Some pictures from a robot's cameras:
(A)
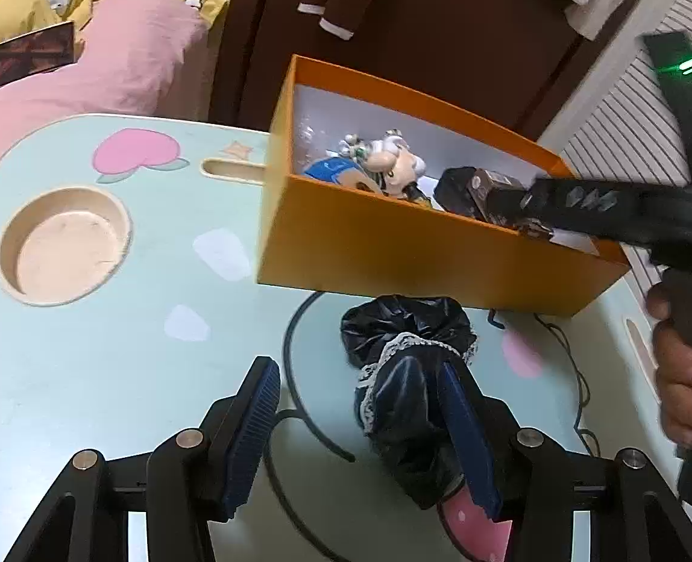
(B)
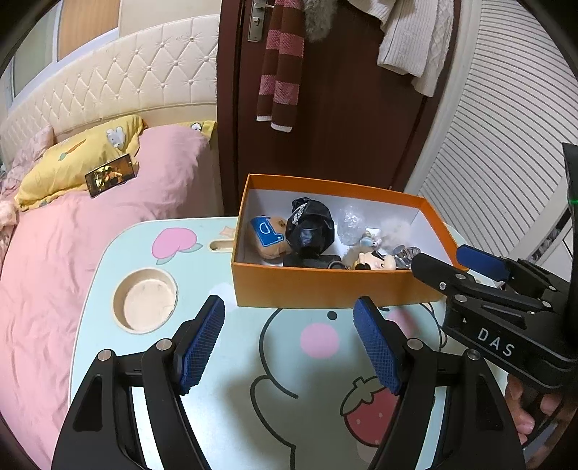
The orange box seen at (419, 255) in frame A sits 0.166m from the camera.
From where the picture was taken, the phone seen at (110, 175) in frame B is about 0.434m away.
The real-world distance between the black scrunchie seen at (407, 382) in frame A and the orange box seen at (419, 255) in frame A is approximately 0.064m.
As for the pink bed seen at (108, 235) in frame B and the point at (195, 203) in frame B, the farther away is the point at (195, 203) in frame B.
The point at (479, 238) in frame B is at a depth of 0.495m.
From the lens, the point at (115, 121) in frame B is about 0.519m away.
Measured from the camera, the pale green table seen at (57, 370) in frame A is 0.111m away.
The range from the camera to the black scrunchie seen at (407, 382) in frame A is 0.124m.
